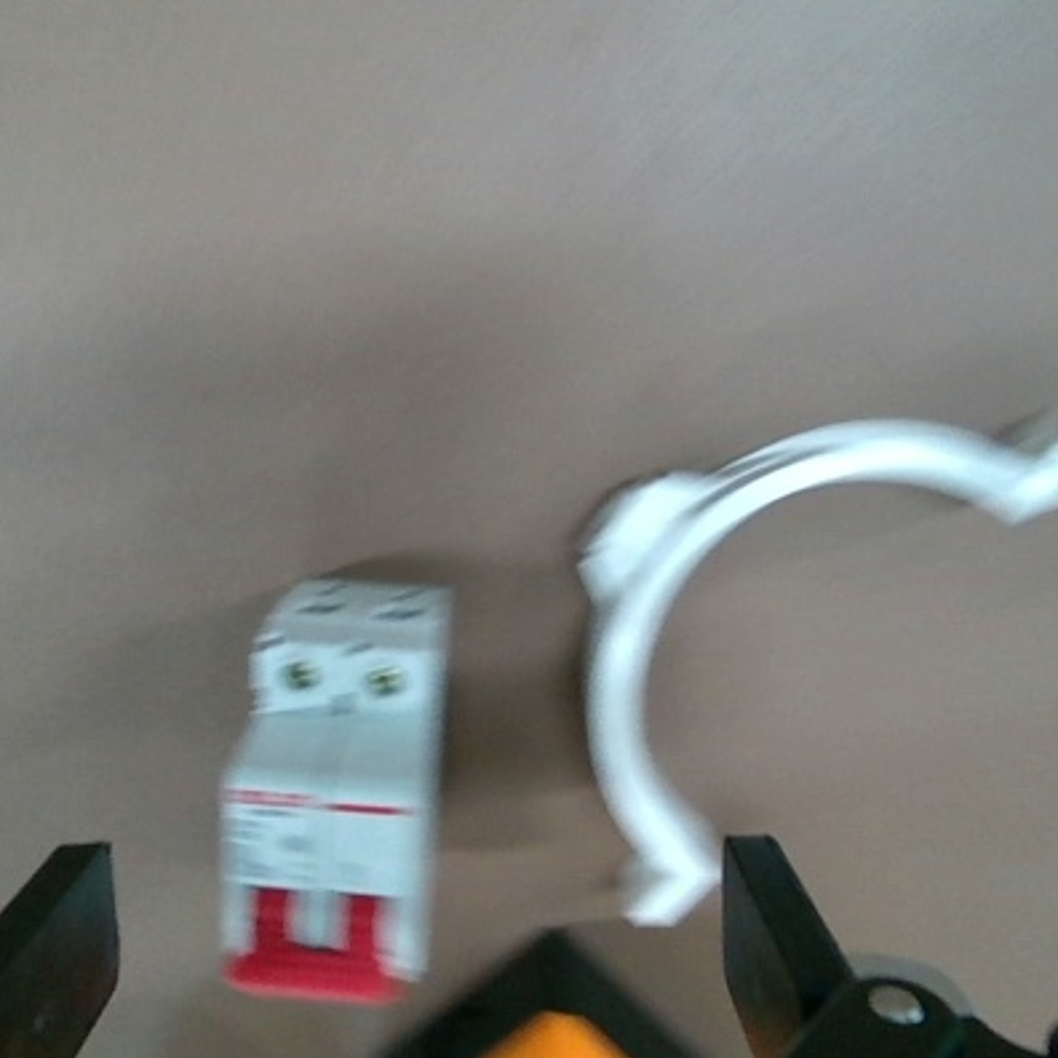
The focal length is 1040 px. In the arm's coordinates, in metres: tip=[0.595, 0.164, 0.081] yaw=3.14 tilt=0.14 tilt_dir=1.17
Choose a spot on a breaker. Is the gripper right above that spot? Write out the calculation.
Breaker: at (335, 824)
Spot straight below the gripper: (447, 703)
Gap right in the picture ≈ -0.020 m
Gap up in the picture ≈ -0.013 m
Picture right, in the arm's axes = (cos(yaw), sin(yaw)) = (cos(3.14), sin(3.14)) = (-1.000, 0.002)
Picture up, in the arm's axes = (-sin(yaw), cos(yaw)) = (-0.002, -1.000)
Move = gap right × picture right + gap up × picture up = -0.020 × (-1.000, 0.002) + (-0.013) × (-0.002, -1.000) = (0.020, 0.013) m
New position = tip + move = (0.595, 0.164) + (0.020, 0.013) = (0.615, 0.177) m
Distance to move = √(0.020² + 0.013²) = 0.024 m
Lined up (within 0.02 m)? 0.024 ≥ 0.02, so no
